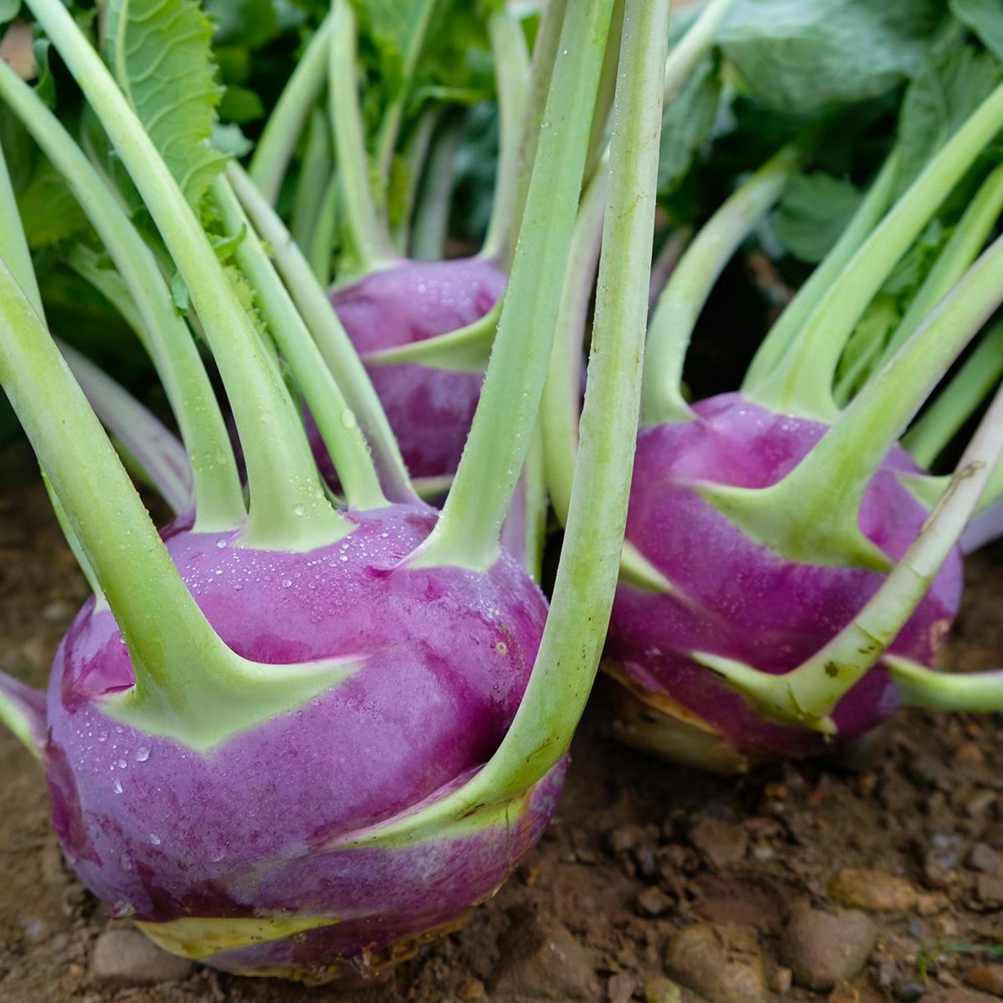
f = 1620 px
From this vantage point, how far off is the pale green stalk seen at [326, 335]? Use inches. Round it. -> 13
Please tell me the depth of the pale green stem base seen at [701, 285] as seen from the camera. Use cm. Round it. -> 36
